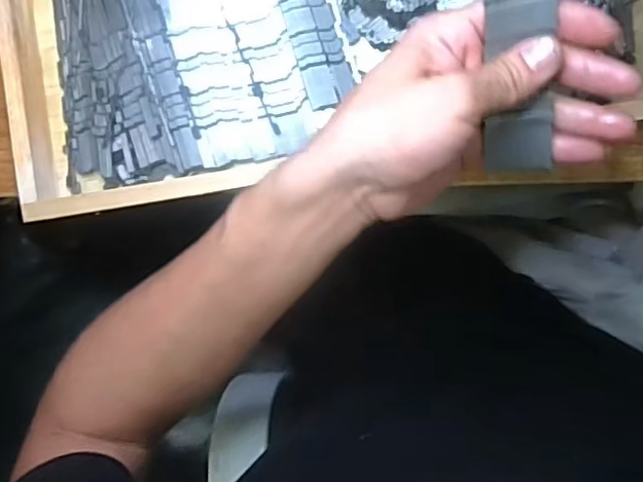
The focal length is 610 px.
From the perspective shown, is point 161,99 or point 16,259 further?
point 16,259

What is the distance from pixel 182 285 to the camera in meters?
0.325

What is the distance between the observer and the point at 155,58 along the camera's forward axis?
0.389 meters

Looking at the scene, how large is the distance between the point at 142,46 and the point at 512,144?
0.243m

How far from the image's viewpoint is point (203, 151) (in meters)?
0.392

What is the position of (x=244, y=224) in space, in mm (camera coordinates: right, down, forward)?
(-38, -10, 306)

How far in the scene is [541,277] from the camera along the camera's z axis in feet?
1.771

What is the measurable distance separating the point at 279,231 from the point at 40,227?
63.9cm

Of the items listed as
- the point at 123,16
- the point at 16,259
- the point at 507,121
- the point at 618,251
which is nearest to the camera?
the point at 507,121

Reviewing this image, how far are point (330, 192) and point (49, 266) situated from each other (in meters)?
0.706

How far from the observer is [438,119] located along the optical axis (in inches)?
10.10

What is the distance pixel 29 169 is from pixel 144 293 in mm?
133

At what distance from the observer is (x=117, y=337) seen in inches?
13.46

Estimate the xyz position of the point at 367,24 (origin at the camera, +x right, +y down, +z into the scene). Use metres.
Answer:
(0.030, -0.141, 0.377)

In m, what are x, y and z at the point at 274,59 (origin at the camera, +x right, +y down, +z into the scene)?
(-0.030, -0.119, 0.383)

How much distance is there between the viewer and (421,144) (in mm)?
259

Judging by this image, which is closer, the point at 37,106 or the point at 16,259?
the point at 37,106

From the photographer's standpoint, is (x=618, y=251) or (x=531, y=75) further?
(x=618, y=251)

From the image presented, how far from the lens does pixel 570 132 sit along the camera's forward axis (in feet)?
0.960

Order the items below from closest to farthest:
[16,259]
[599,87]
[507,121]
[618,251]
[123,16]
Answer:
[599,87]
[507,121]
[123,16]
[618,251]
[16,259]

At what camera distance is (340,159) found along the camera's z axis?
271 mm

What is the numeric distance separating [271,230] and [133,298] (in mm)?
97

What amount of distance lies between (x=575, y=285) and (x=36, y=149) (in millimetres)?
434
